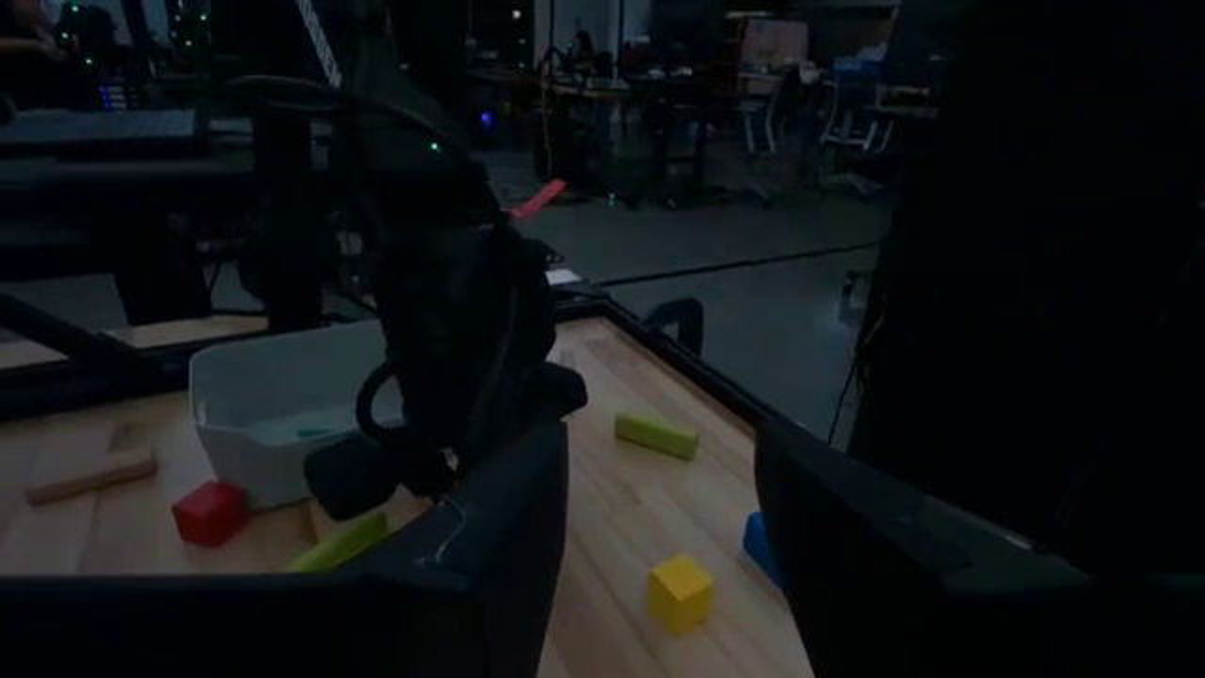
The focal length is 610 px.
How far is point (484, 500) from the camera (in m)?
0.07
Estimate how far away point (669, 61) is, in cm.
460.5
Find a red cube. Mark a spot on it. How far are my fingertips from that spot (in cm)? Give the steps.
Where the fingertips would meet: at (666, 446), depth: about 10.9 cm
Red cube: at (211, 511), depth: about 41.0 cm
Forward = object depth - fingertip depth = 41.0 - 10.9 = 30.1 cm
Right of the fingertips: about -27.8 cm
Down from the fingertips: about 9.6 cm
Straight-line distance = sqrt(forward^2 + right^2 + down^2) = sqrt(30.1^2 + (-27.8)^2 + 9.6^2) = 42.1 cm
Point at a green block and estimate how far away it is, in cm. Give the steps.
Pixel: (654, 434)
Opposite edges: (617, 421), (695, 447)
Apparent span = sqrt((695 - 617)^2 + (447 - 421)^2) = 82 px
Actual span: about 7.4 cm
Distance from the camera = focal length * actual span / apparent span = 610 * 7.4 / 82 = 55.0 cm
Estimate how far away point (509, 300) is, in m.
0.32
